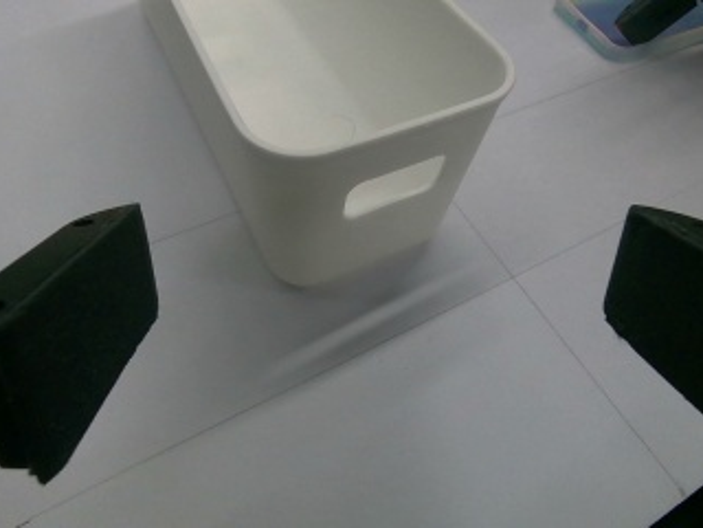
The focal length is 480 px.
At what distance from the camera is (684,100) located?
1.001ft

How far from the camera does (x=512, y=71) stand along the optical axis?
0.525 feet

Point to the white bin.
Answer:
(346, 141)

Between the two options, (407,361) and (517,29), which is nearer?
(407,361)

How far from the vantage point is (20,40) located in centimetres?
29.5

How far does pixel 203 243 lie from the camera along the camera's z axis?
22.8 cm

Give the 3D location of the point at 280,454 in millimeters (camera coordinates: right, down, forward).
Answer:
(-27, 72, 181)

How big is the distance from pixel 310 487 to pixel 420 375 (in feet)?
0.204

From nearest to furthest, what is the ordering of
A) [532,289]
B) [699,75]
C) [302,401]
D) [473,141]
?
1. [473,141]
2. [302,401]
3. [532,289]
4. [699,75]

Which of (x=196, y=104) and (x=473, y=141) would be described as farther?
(x=196, y=104)

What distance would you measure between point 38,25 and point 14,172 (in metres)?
0.127

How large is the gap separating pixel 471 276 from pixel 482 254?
0.048 feet

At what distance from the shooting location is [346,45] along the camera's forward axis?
0.901 ft

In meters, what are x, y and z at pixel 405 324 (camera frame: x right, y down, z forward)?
(0.024, 0.027, 0.213)

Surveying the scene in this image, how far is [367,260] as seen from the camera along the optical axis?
21.9cm

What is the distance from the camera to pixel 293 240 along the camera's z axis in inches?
7.00

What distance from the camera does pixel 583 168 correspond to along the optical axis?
268 mm

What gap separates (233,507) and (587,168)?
0.806ft
